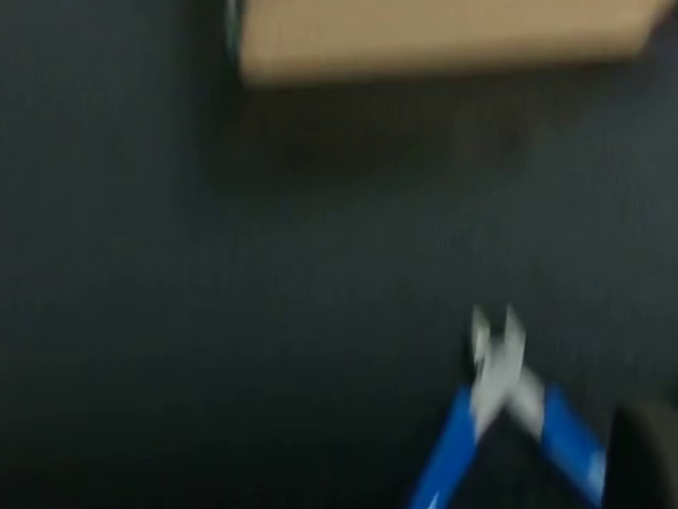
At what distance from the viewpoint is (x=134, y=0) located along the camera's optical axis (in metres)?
0.45

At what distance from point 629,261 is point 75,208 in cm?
23.2

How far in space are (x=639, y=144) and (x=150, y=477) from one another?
0.850 ft

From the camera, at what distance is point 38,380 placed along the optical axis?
364 mm

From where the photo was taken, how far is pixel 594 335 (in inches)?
15.92

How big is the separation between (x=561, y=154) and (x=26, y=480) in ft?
0.86

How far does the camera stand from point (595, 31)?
0.46 metres

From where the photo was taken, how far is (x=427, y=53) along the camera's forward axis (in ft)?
1.47

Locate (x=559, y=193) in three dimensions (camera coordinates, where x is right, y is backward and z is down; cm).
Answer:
(9.6, -43.1, -2.7)

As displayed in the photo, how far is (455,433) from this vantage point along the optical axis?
37.6cm

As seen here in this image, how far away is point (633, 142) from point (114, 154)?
229 millimetres

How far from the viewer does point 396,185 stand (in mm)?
423

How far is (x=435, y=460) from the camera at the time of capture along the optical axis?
0.37 metres

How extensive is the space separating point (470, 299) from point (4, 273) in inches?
7.30

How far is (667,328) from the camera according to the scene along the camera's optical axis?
0.41m

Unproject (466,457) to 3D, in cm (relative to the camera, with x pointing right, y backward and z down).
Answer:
(4.8, -37.3, 7.7)

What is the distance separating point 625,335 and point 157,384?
18.9 cm

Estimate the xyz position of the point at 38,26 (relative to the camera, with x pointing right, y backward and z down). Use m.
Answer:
(-0.133, -0.434, -0.100)
